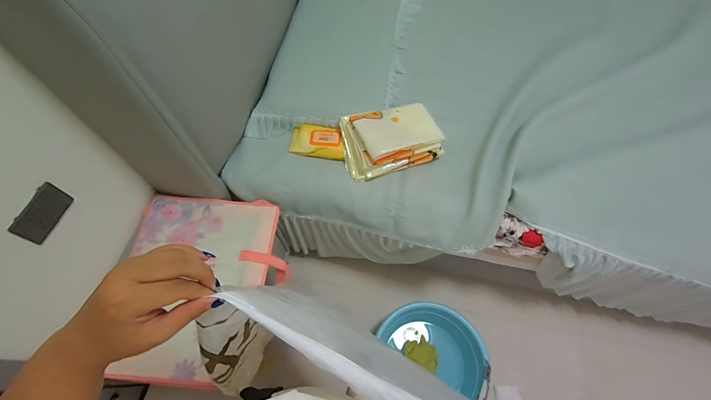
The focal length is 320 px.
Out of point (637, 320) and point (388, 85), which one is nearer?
point (388, 85)

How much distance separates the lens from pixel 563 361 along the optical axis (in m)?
1.241

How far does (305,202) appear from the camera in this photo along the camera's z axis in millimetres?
992

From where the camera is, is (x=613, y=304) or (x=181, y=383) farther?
(x=613, y=304)

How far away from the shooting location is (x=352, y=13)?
39.66 inches

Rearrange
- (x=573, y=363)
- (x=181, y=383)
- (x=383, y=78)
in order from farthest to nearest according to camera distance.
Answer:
(x=573, y=363) → (x=383, y=78) → (x=181, y=383)

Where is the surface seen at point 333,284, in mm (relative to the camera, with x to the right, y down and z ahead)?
(-90, 353, 1361)

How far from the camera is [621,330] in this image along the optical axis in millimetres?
1305

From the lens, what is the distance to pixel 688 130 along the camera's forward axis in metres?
1.182

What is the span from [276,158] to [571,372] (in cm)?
133.2

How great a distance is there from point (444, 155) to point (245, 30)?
0.794 meters

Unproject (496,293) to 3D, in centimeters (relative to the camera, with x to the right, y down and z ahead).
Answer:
(56.5, 37.6, 130.6)

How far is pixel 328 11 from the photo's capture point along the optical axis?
1012mm

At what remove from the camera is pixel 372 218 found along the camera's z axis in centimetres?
100.1

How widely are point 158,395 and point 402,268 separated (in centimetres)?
99.0

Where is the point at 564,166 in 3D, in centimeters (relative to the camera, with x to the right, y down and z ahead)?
(66.1, -10.5, 102.9)

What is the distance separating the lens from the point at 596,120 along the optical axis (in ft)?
3.585

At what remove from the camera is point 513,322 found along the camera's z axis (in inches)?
50.97

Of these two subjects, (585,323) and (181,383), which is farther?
(585,323)

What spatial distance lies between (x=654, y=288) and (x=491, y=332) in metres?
0.537

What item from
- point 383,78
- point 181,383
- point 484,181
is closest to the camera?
point 181,383

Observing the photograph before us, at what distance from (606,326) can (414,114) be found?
113.8 centimetres

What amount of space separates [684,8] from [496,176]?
1.170 meters
